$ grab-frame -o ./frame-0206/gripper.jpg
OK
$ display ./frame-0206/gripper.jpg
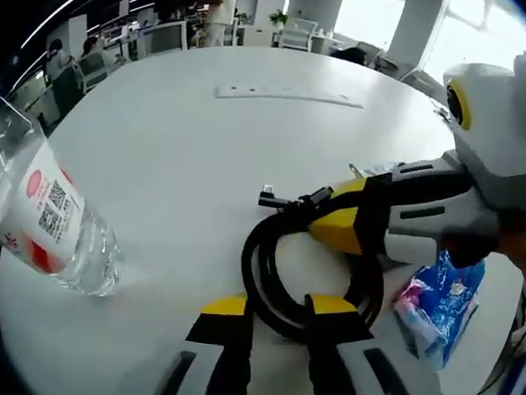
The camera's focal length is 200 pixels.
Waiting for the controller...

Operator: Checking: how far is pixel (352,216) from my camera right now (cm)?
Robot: 11.5
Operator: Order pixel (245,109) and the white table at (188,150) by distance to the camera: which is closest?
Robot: white table at (188,150)
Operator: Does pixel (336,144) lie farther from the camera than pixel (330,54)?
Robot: nope
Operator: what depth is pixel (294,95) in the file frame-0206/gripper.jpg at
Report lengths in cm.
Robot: 32.3
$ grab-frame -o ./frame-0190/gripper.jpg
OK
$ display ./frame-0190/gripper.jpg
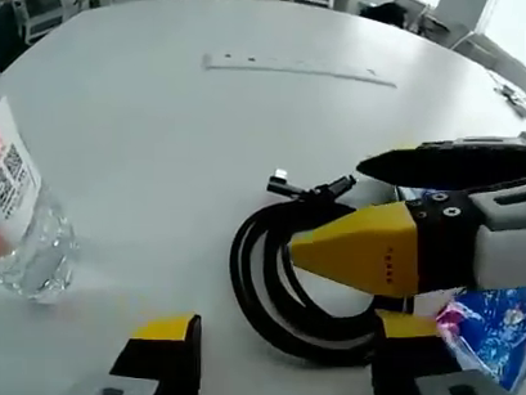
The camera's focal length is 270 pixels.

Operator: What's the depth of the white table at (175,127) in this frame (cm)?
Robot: 23.1
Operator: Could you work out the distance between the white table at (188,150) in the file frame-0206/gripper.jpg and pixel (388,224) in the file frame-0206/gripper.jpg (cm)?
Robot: 19.9
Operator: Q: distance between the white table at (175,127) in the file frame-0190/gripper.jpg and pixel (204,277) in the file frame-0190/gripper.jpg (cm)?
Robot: 14.2
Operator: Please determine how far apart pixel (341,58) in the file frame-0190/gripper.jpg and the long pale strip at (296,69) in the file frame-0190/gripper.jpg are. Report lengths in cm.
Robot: 12.0
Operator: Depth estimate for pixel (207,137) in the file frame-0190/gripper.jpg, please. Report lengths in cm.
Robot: 22.7
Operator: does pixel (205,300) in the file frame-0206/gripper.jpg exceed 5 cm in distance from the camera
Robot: yep
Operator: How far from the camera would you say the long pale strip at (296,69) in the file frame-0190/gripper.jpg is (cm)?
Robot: 34.4
